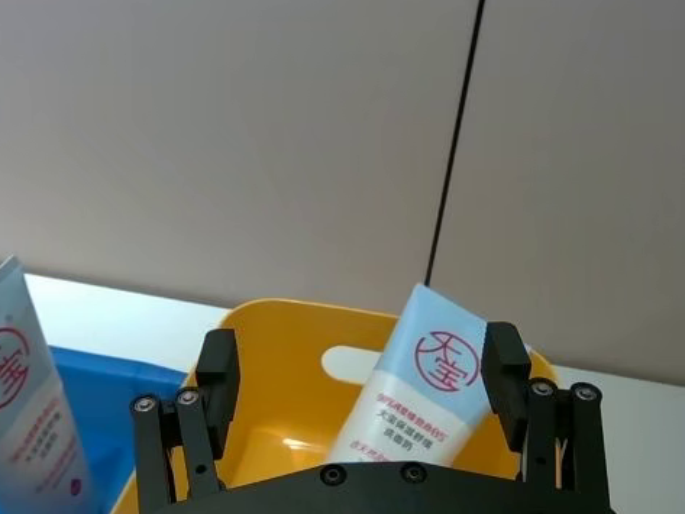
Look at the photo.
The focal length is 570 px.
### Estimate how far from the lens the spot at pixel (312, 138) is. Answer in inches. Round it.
I'd estimate 16 inches.

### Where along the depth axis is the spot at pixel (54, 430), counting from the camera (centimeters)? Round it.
Somewhere near 29 centimeters.

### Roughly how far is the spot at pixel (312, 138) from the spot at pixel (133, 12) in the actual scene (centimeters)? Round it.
~15 centimeters

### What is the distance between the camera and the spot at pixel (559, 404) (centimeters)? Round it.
About 15 centimeters from the camera.

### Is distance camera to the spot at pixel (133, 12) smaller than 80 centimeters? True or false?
true

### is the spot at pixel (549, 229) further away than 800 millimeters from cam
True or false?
false

